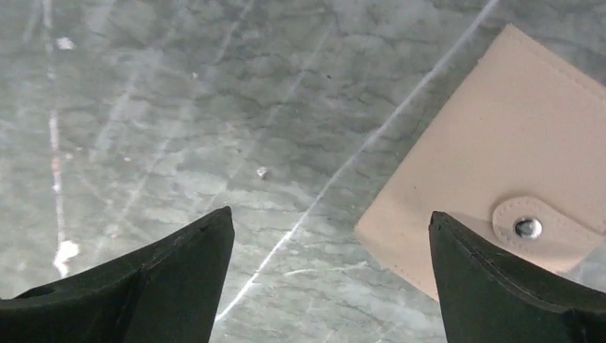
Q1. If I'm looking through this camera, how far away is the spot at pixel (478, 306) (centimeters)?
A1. Roughly 9.1 cm from the viewpoint.

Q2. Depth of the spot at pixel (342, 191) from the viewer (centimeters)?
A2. Depth: 18.9 cm.

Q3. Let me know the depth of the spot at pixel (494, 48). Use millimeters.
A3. About 139 mm from the camera.

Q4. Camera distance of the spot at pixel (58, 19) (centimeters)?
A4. Around 19.8 cm.

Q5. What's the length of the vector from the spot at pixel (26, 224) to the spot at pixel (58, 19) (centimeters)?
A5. That's roughly 13.4 cm.

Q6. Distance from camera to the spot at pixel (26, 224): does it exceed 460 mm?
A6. no

